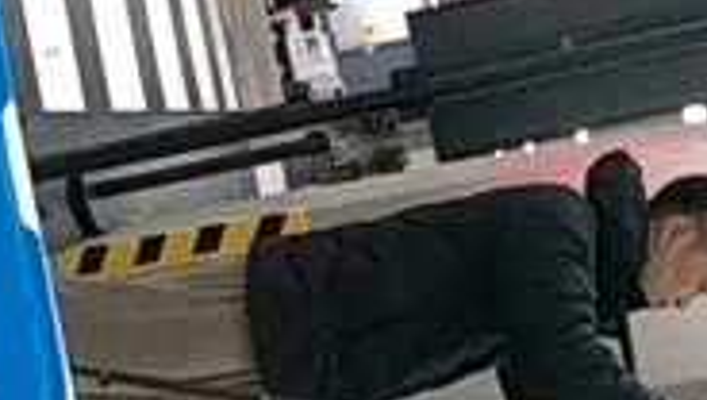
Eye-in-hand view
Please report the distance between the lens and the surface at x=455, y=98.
approx. 178.8 cm
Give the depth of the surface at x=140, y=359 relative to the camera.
approx. 152.6 cm
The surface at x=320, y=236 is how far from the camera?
approx. 159.1 cm
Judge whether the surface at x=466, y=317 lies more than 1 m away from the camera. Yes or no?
yes
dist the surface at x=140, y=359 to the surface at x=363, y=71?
approx. 569.2 cm
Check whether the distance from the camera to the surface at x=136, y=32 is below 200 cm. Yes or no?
no
